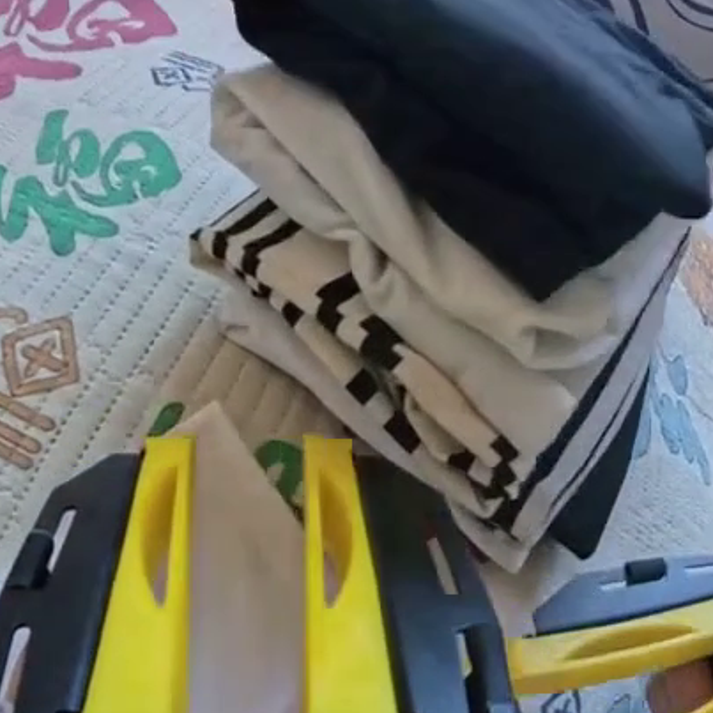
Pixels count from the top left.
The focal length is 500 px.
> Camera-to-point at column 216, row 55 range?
33.7cm
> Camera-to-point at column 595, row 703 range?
22.2cm
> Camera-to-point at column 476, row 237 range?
14.3cm
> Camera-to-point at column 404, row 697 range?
6.1cm
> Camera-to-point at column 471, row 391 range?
15.6cm
